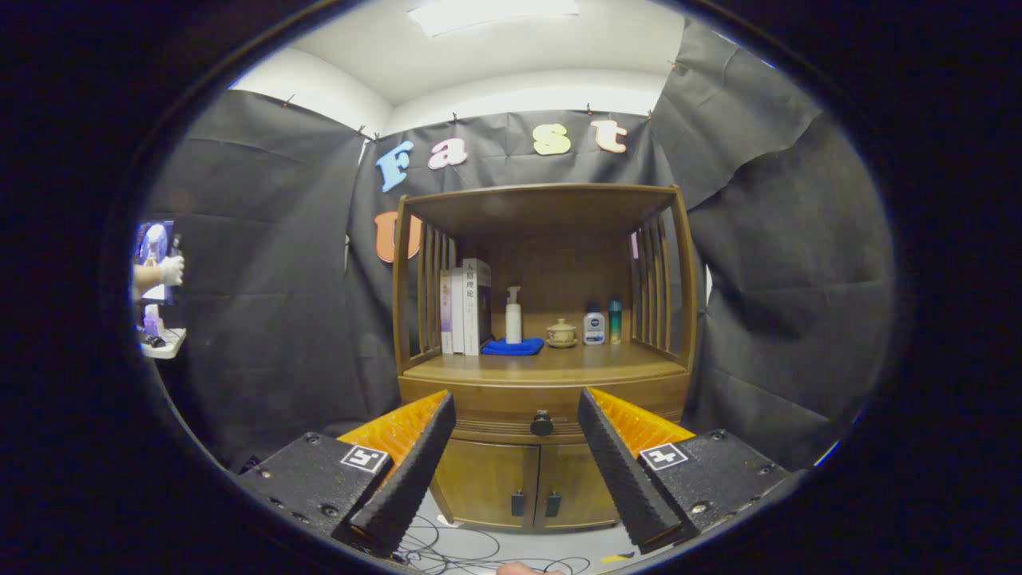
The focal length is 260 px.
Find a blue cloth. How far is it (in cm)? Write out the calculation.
Position in the image: (498, 348)
Edge pixels: (484, 346), (541, 346)
Size in pixels = 541 - 484 = 57 px
True size: about 14.4 cm
Distance = focal length * true size / size in pixels = 260 * 14.4 / 57 = 65.7 cm
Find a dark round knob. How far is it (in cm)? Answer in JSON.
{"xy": [540, 428], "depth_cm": 36.3}
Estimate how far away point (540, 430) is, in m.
0.363
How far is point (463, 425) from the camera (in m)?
0.400
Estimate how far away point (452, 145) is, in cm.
125.9
